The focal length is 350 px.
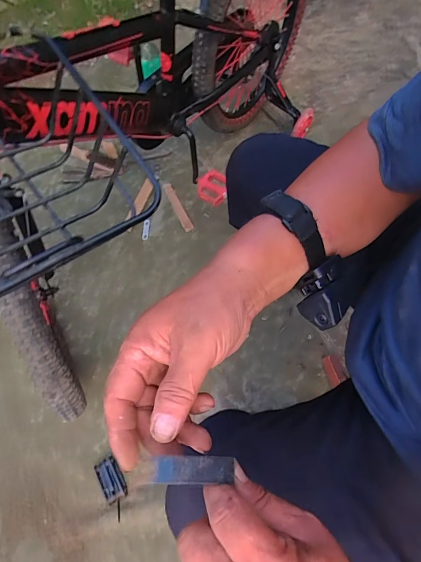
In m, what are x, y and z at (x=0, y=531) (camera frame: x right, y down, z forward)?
(-0.448, 0.536, 0.795)

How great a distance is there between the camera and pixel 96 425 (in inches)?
34.18

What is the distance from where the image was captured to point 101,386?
0.896 m

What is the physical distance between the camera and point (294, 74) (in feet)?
3.629

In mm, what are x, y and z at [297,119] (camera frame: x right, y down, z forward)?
(245, -451, 968)

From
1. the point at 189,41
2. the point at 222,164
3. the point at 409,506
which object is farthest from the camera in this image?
the point at 222,164

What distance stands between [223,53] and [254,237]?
744mm

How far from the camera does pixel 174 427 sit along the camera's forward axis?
0.224 m

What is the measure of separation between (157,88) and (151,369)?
2.235ft

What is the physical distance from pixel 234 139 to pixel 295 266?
94.5 cm

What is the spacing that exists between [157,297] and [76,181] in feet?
1.666

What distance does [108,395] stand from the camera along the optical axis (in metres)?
0.240

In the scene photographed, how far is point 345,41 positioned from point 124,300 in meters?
1.083

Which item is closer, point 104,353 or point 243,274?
point 243,274

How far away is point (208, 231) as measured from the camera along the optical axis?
998mm

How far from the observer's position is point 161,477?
213 mm

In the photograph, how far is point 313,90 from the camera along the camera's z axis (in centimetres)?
108.9

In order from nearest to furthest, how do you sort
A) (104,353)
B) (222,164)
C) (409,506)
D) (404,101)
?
(404,101) < (409,506) < (104,353) < (222,164)

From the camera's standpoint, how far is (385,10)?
1.118 metres

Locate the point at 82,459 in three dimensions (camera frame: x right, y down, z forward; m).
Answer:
(-0.289, 0.404, 0.829)

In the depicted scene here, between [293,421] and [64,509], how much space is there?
661 millimetres

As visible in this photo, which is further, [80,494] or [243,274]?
[80,494]
